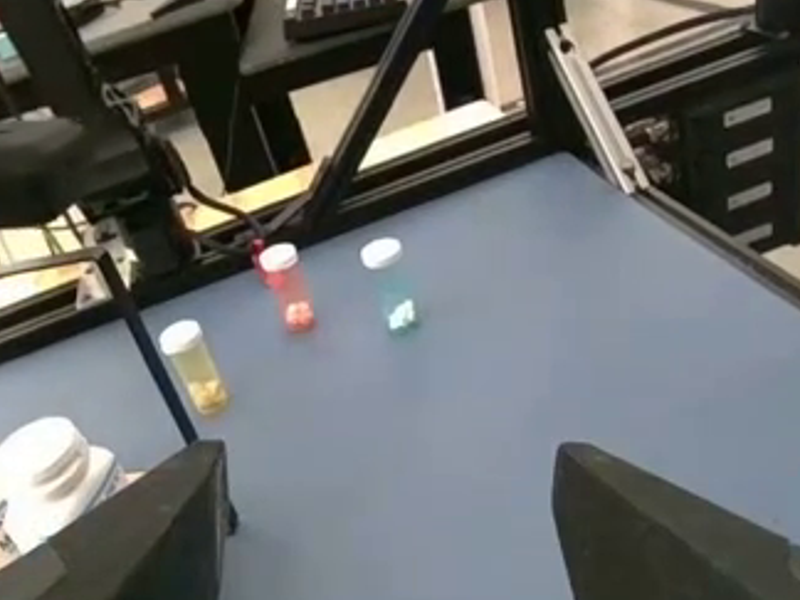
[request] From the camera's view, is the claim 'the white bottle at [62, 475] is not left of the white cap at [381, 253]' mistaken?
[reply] yes
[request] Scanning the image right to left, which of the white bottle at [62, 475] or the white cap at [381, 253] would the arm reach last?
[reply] the white bottle
